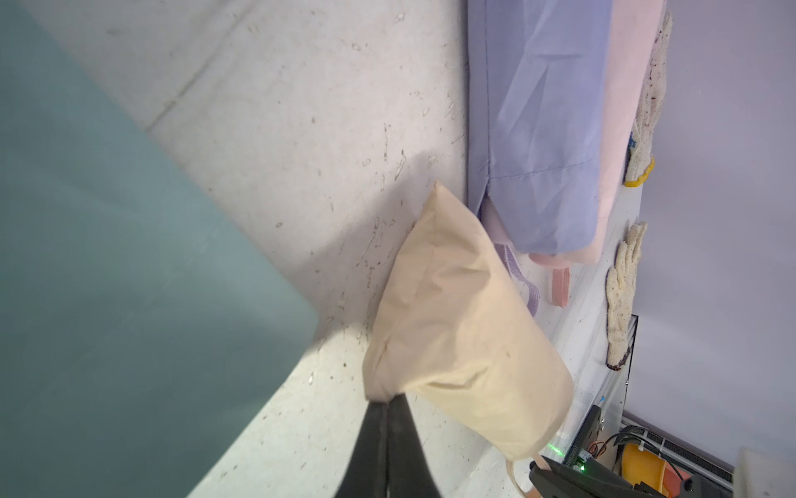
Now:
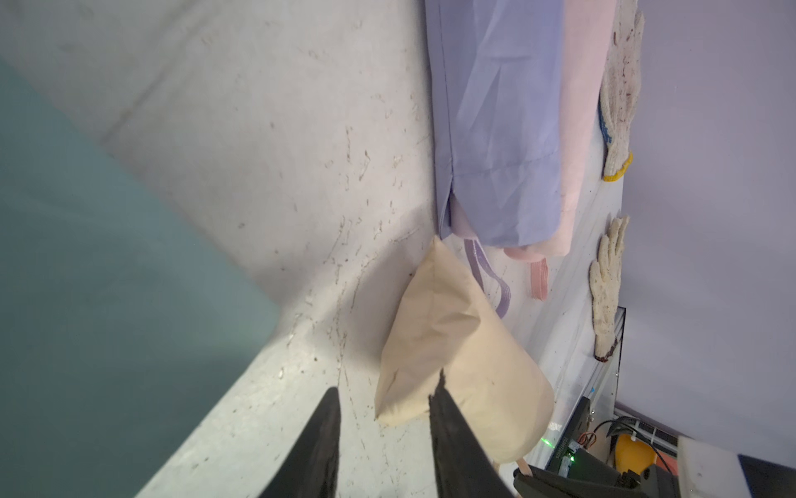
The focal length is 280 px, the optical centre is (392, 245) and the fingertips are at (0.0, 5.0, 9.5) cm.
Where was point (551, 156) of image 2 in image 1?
[593, 160]
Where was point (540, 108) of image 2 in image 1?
[587, 109]
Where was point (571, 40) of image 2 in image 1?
[616, 38]
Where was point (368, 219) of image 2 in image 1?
[401, 220]
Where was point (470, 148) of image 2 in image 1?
[509, 150]
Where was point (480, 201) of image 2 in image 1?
[517, 205]
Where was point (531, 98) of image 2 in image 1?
[578, 98]
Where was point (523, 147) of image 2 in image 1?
[567, 150]
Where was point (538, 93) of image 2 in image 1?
[586, 93]
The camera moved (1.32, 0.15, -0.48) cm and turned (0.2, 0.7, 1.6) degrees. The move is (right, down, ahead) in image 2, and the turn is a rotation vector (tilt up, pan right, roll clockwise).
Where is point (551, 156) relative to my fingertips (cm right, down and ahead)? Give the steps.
Match in image 1: (593, 160)
Lens distortion: small
Without the rotation = (593, 160) rotated by (-0.2, -0.7, -1.6) degrees = (585, 156)
Parallax in x = 585 - 551 = 34 px
Pixels from centre = 585 - 392 = 193 px
Depth = (focal length * move right - pixels from centre * move ahead) / parallax = (280 * 1.32 - 193 * (-0.48)) / 34 = (369.6 - (-92.64)) / 34 = 462.24 / 34 = 13.6 cm
Right of the camera ≈ 7.8 cm
Down from the camera ≈ -4.0 cm
From the fingertips = (right, down, depth) - fingertips = (7.8, -4.0, 13.6) - (0.0, 5.0, 9.5) = (7.8, -9.0, 4.1) cm
If I closed now, would that point be between the fingertips? no
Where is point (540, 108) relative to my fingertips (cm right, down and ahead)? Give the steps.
Match in image 1: (587, 109)
Lens distortion: small
Without the rotation = (587, 109) rotated by (-0.2, -0.7, -1.6) degrees = (578, 106)
Parallax in x = 578 - 540 = 38 px
Pixels from centre = 578 - 392 = 186 px
Depth = (focal length * move right - pixels from centre * move ahead) / parallax = (280 * 1.32 - 186 * (-0.48)) / 38 = (369.6 - (-89.28)) / 38 = 458.88 / 38 = 12.1 cm
Right of the camera ≈ 6.5 cm
Down from the camera ≈ -5.6 cm
From the fingertips = (right, down, depth) - fingertips = (6.5, -5.6, 12.1) - (0.0, 5.0, 9.5) = (6.5, -10.6, 2.6) cm
If I closed now, would that point be between the fingertips? no
